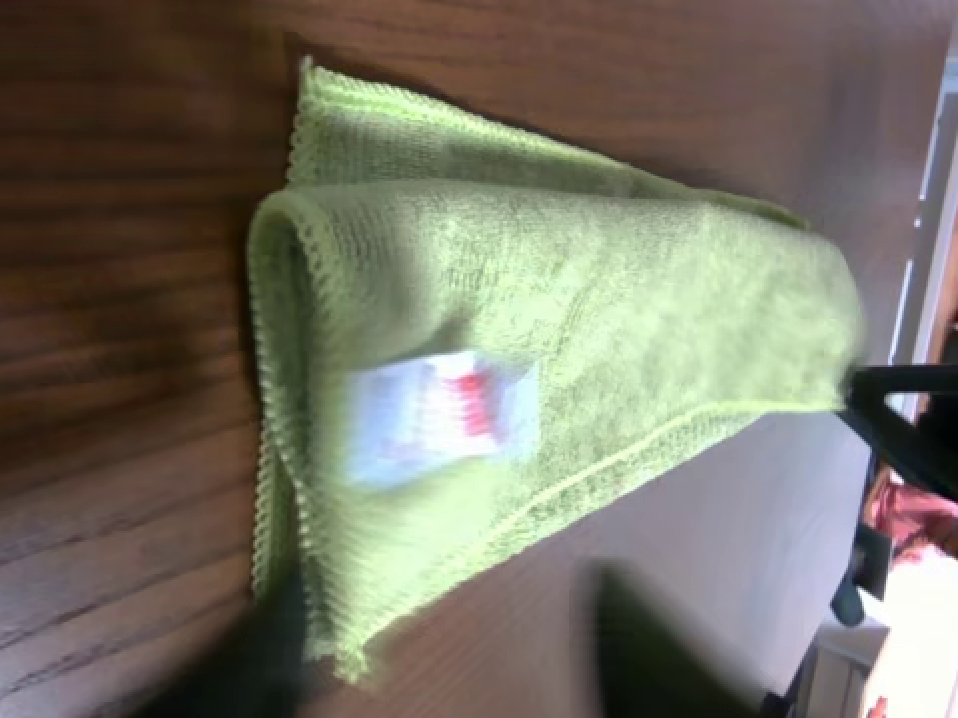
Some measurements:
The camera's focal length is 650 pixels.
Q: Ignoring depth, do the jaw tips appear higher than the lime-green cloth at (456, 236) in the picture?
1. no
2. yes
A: 1
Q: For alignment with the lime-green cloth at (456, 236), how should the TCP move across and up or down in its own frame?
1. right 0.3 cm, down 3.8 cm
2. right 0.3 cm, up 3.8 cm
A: 2
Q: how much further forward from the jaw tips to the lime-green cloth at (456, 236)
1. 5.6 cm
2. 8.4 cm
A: 1
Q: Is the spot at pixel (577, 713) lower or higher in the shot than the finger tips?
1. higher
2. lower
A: 2
